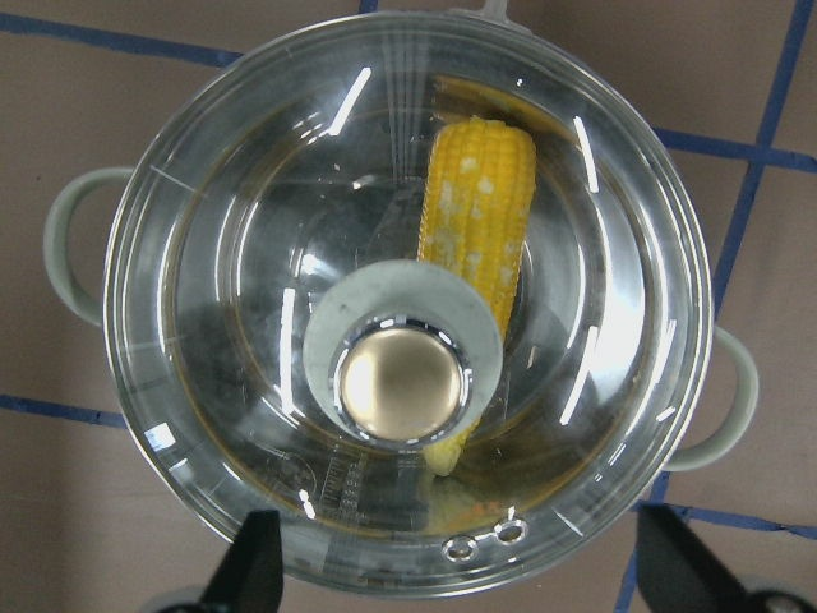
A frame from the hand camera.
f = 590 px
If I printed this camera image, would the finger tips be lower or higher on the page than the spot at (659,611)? higher
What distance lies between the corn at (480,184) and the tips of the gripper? ~15.2 cm
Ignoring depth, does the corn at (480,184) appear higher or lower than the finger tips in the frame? higher
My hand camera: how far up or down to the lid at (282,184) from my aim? 10.7 cm up
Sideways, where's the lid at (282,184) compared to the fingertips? 7.7 cm to the left
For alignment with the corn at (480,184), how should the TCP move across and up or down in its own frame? 1.8 cm to the right, 10.3 cm up
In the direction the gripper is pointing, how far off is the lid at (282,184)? ~14.6 cm
